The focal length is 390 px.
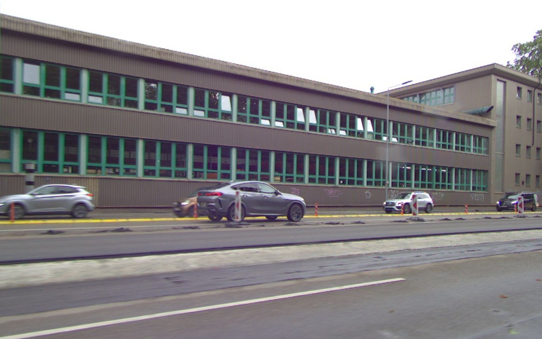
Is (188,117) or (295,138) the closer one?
(188,117)

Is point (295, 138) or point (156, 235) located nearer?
point (156, 235)

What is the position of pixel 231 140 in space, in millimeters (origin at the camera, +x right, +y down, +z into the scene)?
(-3033, -2074, 29553)

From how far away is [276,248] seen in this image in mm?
8938

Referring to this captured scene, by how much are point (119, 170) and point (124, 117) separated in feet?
11.0

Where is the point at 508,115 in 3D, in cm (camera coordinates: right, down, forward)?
(3061, -664, 5407)

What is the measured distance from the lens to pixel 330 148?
35.6m

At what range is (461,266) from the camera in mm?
7718

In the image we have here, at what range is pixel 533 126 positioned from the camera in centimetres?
5845

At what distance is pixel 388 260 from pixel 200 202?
811 centimetres

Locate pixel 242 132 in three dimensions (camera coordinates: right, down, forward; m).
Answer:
(-2.30, -2.71, 30.14)

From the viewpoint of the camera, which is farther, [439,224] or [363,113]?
[363,113]

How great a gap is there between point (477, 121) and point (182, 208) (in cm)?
4539

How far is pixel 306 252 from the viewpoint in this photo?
29.7ft

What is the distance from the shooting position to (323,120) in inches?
1491

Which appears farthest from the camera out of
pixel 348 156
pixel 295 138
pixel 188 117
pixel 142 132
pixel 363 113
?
pixel 348 156

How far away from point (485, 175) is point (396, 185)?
16976 millimetres

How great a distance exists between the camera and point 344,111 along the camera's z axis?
37.0 metres

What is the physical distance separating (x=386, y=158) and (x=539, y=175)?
32352mm

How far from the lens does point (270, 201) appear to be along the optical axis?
1613 cm

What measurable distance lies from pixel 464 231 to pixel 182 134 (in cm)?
1884

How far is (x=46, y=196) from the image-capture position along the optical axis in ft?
54.7

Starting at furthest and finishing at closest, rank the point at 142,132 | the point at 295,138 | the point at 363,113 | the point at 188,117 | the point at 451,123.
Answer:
the point at 451,123 → the point at 363,113 → the point at 295,138 → the point at 188,117 → the point at 142,132
